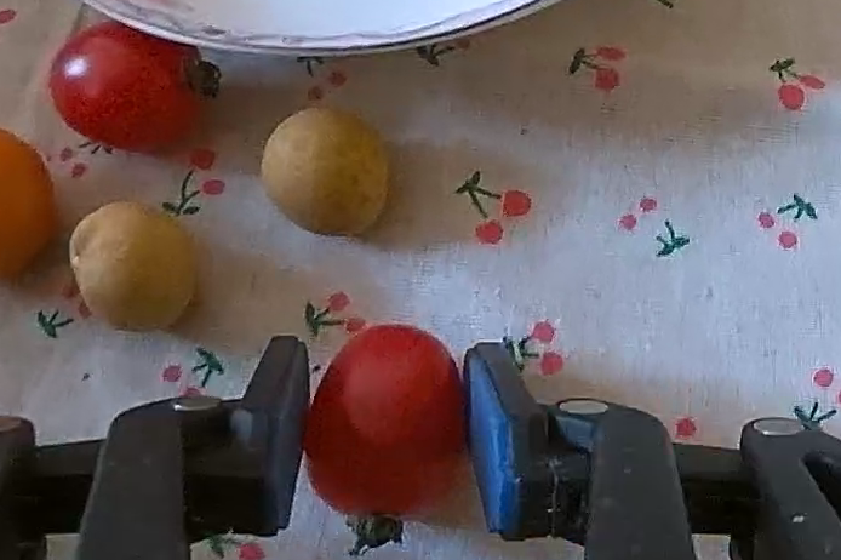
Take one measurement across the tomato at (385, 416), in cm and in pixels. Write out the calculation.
True size ~ 2.9 cm
Opposite edges: (385, 325), (385, 514)
Size in pixels = 514 - 325 = 189 px
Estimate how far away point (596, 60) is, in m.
0.202
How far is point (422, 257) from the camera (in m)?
0.185
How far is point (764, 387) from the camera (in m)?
0.163
